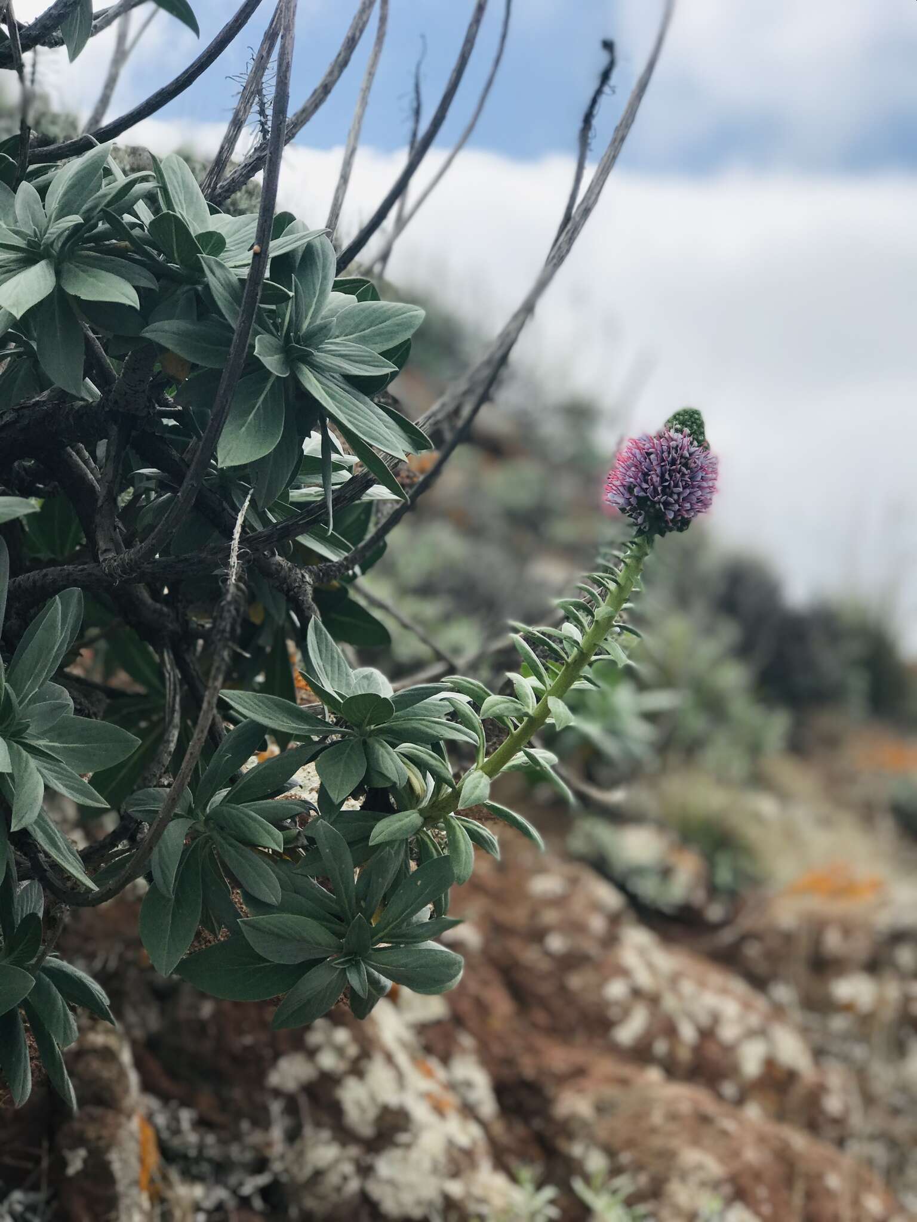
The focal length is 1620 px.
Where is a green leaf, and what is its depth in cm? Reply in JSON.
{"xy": [172, 915], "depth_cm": 86.6}
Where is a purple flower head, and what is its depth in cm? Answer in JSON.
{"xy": [663, 480], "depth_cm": 88.3}
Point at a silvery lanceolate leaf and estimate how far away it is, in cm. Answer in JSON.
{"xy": [252, 420], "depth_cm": 83.2}
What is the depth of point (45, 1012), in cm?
89.6
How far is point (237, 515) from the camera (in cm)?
92.6
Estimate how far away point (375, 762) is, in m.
0.861
